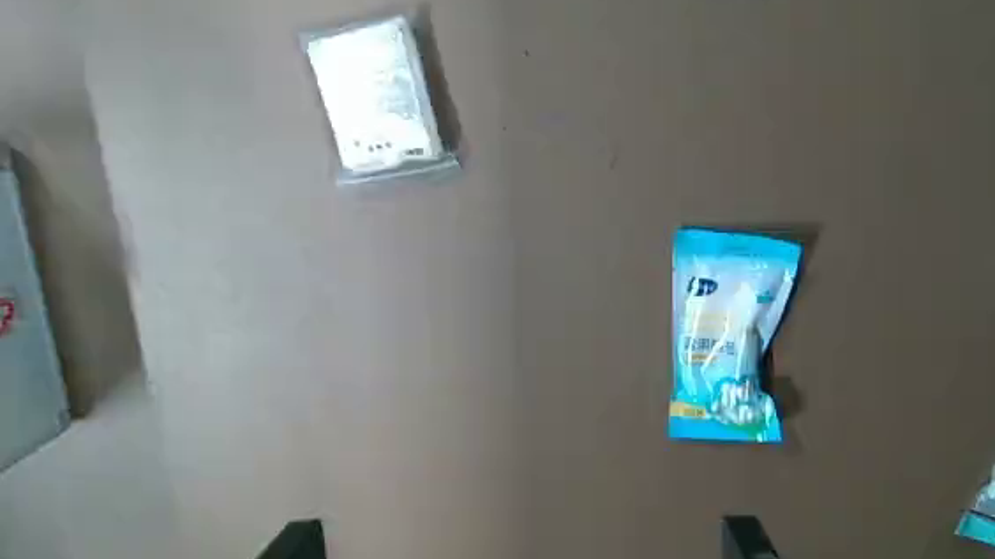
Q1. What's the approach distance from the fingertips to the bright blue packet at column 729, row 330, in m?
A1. Around 0.374 metres forward.

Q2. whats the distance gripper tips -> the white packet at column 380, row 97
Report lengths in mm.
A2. roughly 395 millimetres

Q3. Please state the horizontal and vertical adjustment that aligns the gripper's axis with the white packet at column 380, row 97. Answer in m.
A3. The gripper should go 0.124 metres left and 0.148 metres up.

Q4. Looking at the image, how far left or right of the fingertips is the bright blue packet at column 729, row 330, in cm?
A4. Around 13.3 centimetres right.

